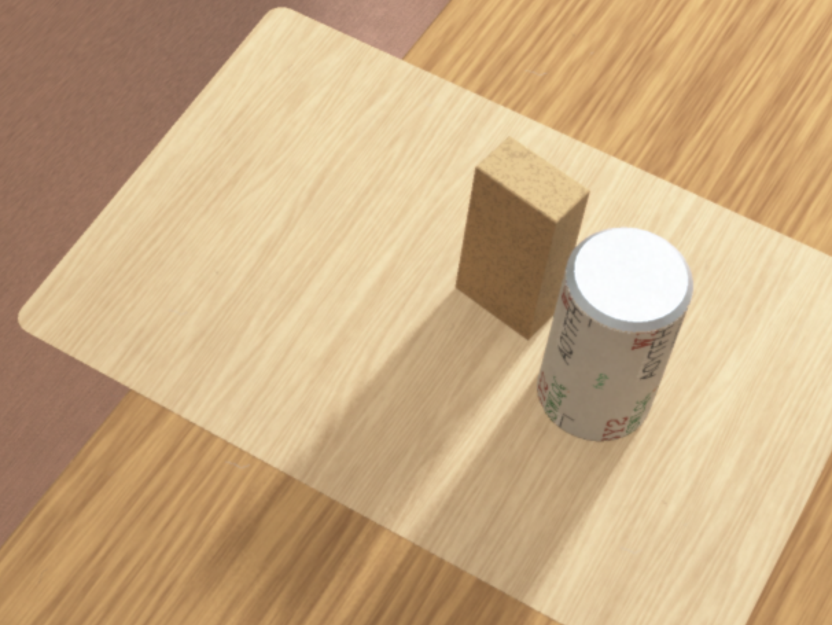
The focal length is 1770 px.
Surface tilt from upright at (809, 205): 90 degrees
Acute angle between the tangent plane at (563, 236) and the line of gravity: 0 degrees
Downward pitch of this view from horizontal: 56 degrees
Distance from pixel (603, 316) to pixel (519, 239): 0.09 m
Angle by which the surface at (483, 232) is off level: 90 degrees
